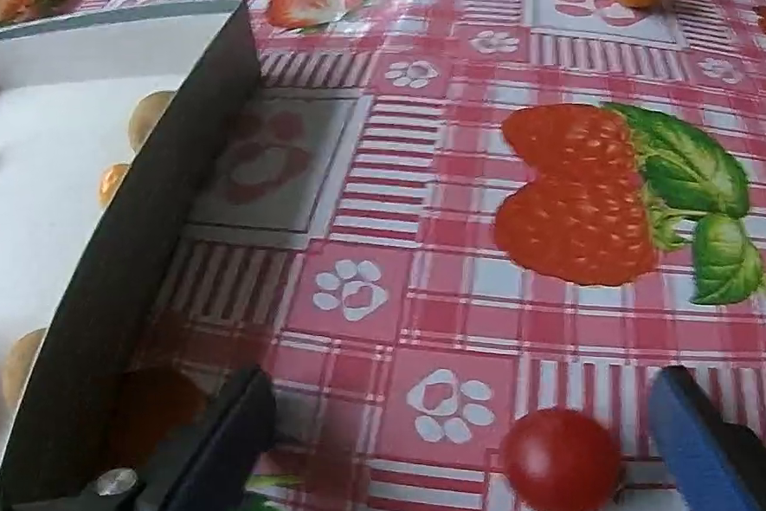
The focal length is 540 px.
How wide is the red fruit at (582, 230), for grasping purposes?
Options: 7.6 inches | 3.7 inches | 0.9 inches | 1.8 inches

1.8 inches

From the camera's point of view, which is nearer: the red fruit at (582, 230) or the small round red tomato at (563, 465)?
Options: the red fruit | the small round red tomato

the small round red tomato

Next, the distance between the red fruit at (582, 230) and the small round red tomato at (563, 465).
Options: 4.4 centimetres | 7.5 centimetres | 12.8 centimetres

7.5 centimetres

